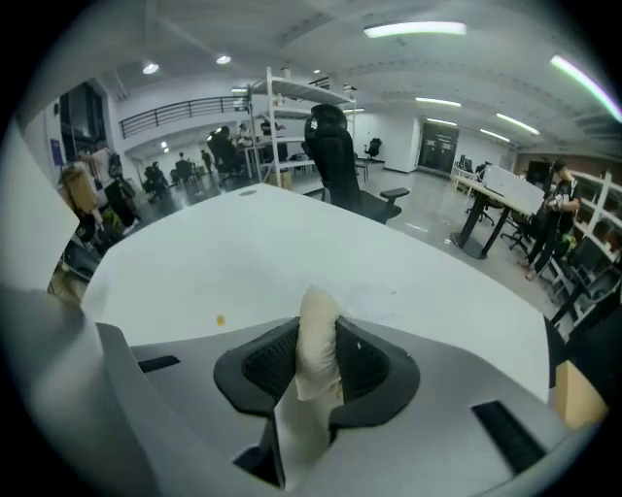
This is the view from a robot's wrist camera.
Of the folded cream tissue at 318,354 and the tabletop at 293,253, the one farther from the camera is the tabletop.
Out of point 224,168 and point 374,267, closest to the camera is point 374,267.
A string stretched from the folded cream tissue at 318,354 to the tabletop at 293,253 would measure 13 centimetres.
